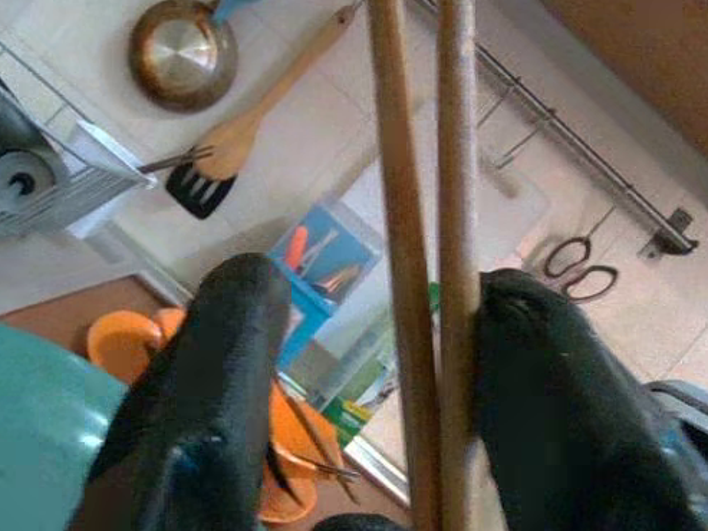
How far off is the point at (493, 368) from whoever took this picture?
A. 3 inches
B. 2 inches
A
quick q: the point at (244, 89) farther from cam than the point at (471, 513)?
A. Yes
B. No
A
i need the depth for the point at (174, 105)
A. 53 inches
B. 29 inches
B
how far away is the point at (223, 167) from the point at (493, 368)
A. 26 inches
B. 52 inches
A
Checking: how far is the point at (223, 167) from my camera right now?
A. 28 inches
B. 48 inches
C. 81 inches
A
